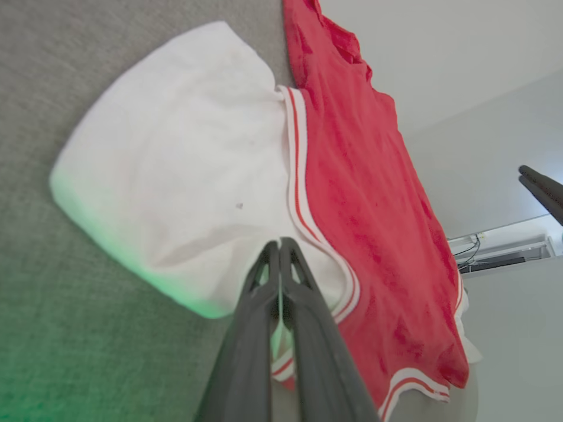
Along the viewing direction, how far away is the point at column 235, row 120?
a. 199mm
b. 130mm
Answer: b
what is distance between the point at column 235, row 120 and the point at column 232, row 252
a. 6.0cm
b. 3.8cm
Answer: a
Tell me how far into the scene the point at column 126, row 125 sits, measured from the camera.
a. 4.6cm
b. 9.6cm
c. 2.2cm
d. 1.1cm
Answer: b
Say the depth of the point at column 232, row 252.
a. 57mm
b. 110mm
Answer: b
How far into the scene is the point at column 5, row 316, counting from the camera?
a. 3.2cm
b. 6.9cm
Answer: b
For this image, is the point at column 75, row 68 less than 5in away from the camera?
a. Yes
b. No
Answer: a
